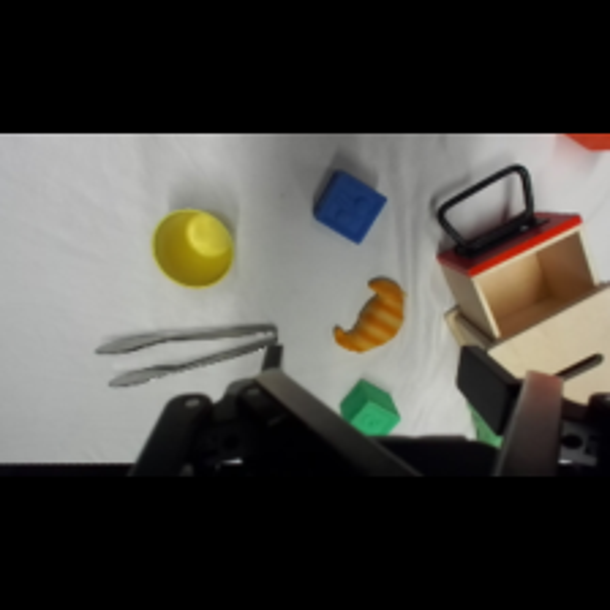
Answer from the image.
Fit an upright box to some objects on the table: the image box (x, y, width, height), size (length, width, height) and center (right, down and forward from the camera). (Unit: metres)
1. red object: [438, 212, 145, 66], [0.120, 0.018, 0.089], [0.218, -0.076, 0.377] m
2. yellow cup: [152, 210, 82, 79], [0.081, 0.069, 0.069], [-0.123, -0.067, 0.376] m
3. toy croissant: [335, 280, 71, 71], [0.107, 0.064, 0.027], [0.092, 0.019, 0.441] m

